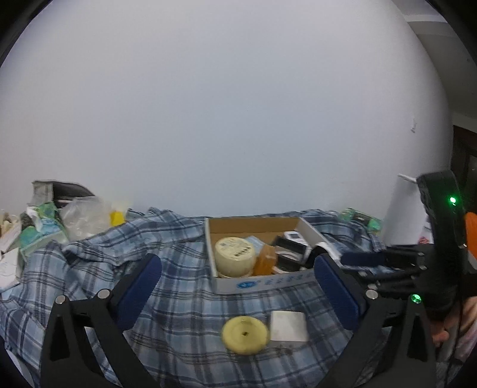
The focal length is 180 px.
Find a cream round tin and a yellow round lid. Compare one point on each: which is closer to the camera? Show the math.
Cream round tin: pixel (236, 255), depth ≈ 27.4 cm
Yellow round lid: pixel (245, 331), depth ≈ 18.7 cm
Compare the depths: 18.7 < 27.4
Answer: yellow round lid
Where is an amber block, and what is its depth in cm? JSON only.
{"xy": [263, 263], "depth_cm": 26.4}
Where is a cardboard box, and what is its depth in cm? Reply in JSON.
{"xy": [253, 225], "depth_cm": 42.6}
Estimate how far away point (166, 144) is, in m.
0.395
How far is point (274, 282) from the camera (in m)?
0.260
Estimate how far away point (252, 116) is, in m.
0.429
